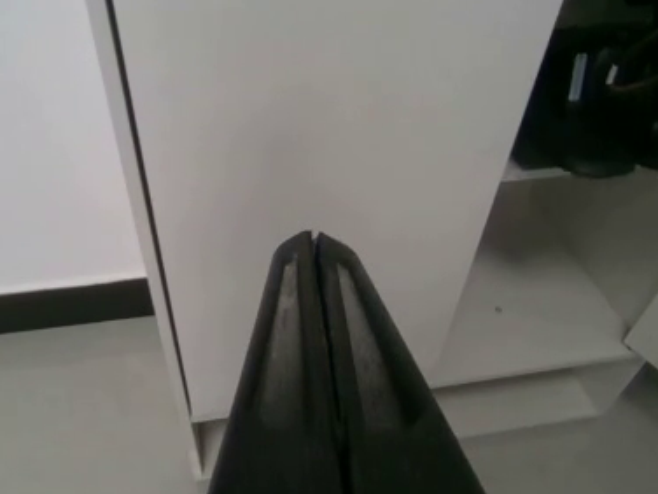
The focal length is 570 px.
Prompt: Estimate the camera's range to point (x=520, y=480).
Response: 51.2cm

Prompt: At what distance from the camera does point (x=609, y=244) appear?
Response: 50.7cm

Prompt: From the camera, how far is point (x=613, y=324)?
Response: 50.1cm

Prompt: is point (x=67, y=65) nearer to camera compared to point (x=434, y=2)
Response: No

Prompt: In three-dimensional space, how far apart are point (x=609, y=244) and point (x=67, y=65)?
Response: 45.8cm

